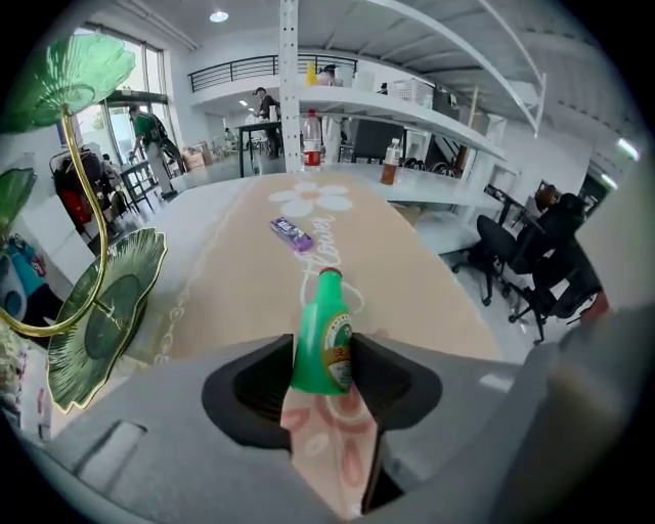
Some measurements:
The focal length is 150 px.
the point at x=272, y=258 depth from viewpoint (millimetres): 177
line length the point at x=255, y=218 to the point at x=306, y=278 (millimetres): 160
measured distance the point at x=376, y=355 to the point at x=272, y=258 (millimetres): 147
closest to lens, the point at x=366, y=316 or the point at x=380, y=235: point at x=366, y=316
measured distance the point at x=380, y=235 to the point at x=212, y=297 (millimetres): 220
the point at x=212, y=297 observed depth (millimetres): 137
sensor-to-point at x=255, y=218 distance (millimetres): 245
